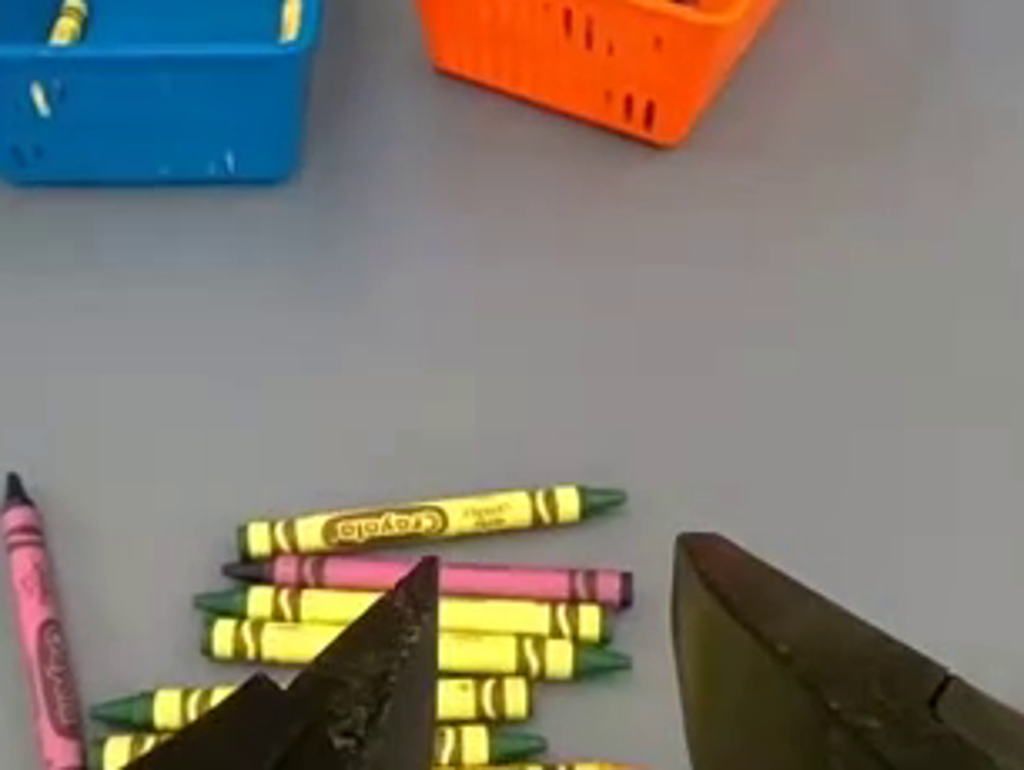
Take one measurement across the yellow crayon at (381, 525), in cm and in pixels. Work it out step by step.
Real size ≈ 9.1 cm
Edge pixels: (239, 542), (624, 497)
Size in the image = √((624 - 239)² + (542 - 497)²) = 388 px
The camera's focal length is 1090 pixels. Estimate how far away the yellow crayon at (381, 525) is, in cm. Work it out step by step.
Distance from the camera = focal length × real size / size in the image = 1090 × 9.1 / 388 = 25.6 cm
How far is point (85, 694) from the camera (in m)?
0.232
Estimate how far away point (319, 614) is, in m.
0.238
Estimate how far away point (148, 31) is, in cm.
38.2
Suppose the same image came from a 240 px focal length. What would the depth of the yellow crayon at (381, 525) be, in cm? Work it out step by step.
Distance from the camera = focal length × real size / size in the image = 240 × 9.1 / 388 = 5.6 cm
